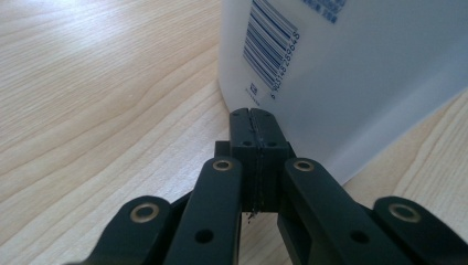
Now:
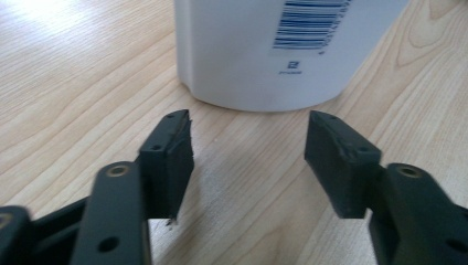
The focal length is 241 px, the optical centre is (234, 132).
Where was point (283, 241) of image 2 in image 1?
hidden
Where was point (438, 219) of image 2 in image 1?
on the gripper
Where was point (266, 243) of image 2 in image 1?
hidden
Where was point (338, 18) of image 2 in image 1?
moved
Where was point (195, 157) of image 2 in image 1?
hidden
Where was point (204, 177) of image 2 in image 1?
hidden
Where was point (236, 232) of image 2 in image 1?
hidden
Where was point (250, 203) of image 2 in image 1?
hidden
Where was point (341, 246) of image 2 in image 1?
hidden
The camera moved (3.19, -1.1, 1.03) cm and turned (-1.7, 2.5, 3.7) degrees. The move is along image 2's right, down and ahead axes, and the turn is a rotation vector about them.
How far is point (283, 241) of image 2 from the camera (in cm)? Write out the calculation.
In image 1: hidden, so can't triangulate
Depth by eye ~ 11.2 cm
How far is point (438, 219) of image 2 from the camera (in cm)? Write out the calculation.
In image 1: it moves with the camera, so can't triangulate
Depth by eye ~ 5.4 cm
